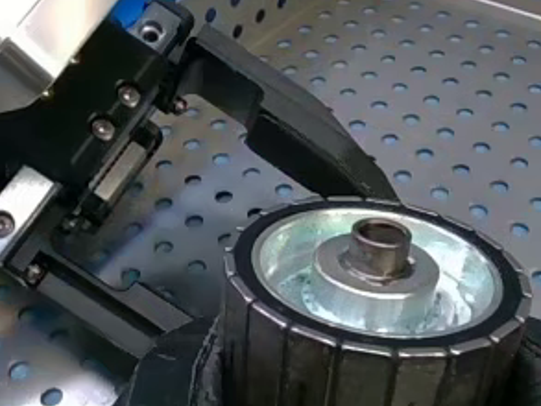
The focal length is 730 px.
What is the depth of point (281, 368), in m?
0.079
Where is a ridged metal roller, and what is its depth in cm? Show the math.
Position in the image: (373, 312)
Endpoints: (224, 346), (517, 346)
Size in pixels = 517 - 224 = 293 px
Real size ≈ 3.3 cm
Depth = focal length * real size / size in pixels = 730 * 3.3 / 293 = 8.2 cm
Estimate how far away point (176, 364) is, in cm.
8.3
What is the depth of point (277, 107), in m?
0.192
